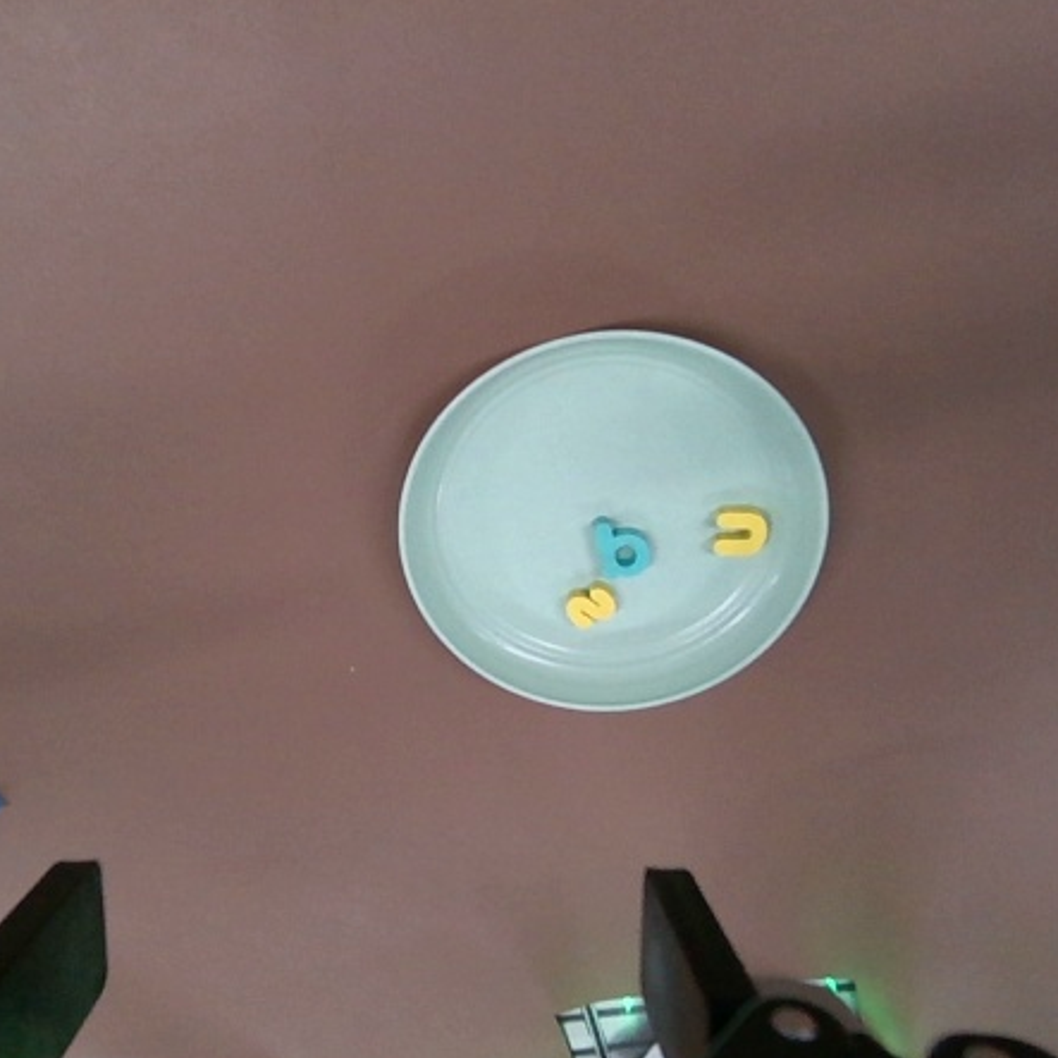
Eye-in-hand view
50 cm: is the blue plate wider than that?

No.

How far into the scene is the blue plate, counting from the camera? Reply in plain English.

The distance between the lens and the blue plate is 42.8 cm.

